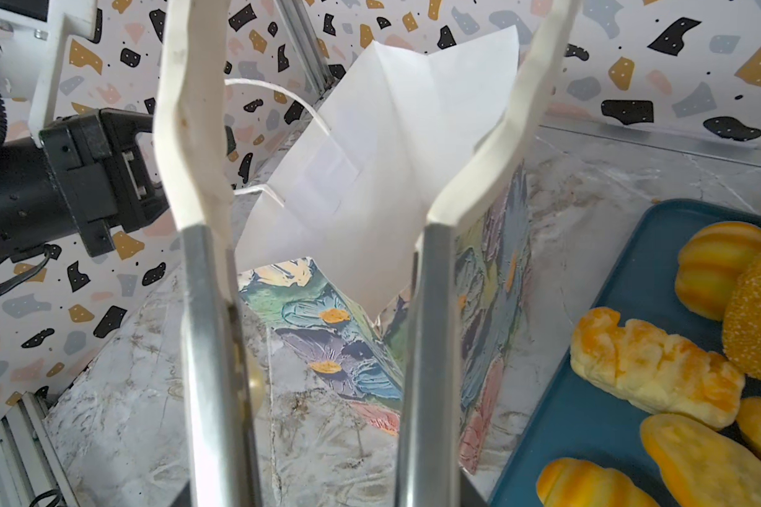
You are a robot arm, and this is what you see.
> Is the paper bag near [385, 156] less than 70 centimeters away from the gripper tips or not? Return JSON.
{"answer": true}
